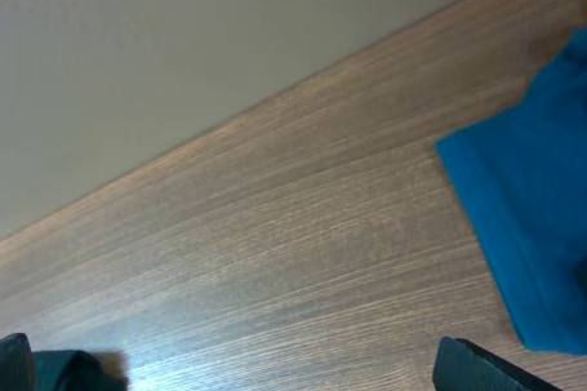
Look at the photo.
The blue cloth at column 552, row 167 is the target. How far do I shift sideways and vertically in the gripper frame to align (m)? 0.211 m right, then 0.025 m down
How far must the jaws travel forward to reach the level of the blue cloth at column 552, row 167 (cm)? Approximately 19.9 cm
